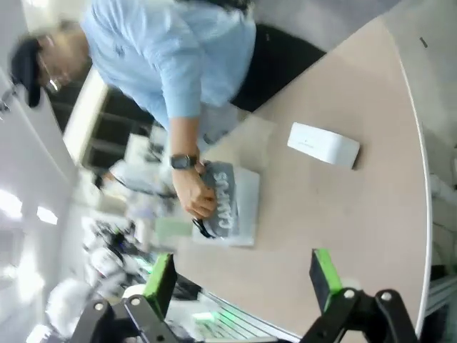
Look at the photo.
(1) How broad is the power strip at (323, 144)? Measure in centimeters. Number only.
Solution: 4.8
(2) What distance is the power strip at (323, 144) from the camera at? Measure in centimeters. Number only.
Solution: 39.3
